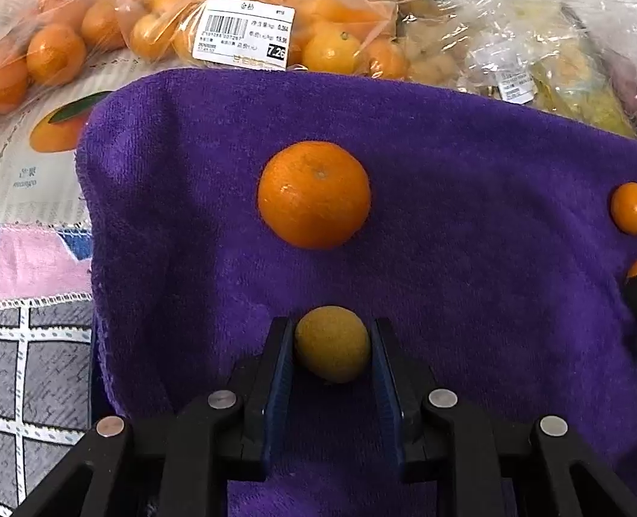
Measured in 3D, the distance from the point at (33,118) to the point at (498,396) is 0.273m.
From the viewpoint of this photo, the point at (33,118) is 0.155m away.
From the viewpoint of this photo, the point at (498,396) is 0.131m away.
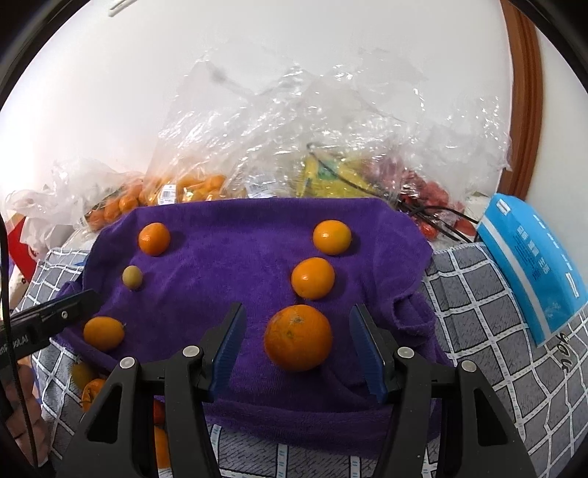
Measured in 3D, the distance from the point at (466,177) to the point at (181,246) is 0.421m.
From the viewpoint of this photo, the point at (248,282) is 0.194m away.
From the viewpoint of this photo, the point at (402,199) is 0.239m away.
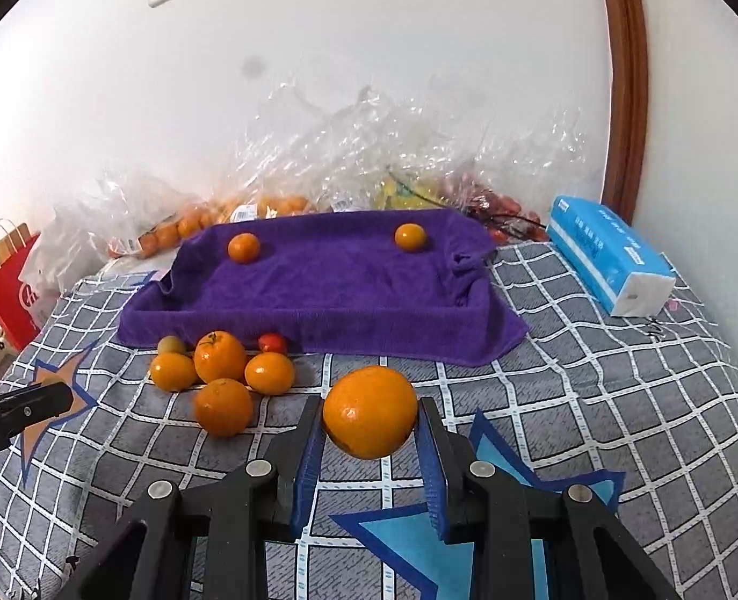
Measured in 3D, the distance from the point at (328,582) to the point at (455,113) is 0.579m.
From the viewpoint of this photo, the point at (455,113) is 0.461m away.
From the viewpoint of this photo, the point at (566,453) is 0.159m away.
